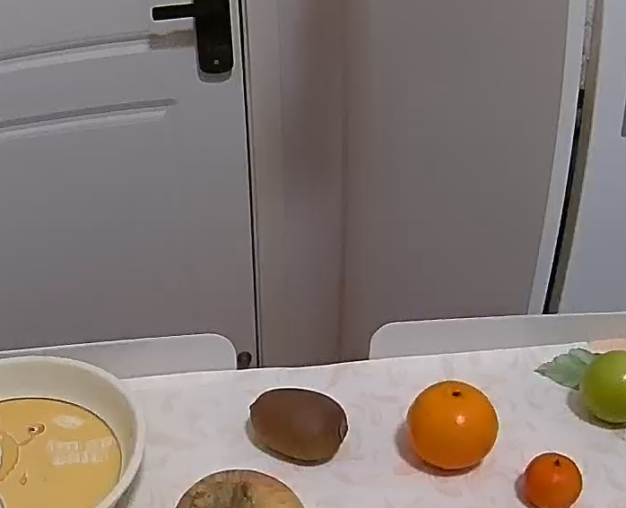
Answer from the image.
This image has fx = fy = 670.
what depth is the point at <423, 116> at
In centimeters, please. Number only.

87.8

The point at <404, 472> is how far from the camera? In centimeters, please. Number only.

42.7

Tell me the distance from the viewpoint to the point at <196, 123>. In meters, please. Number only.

1.292

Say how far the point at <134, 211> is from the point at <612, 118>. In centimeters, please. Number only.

102.0

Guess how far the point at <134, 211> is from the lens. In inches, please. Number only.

53.2

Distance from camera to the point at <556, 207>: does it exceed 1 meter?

No

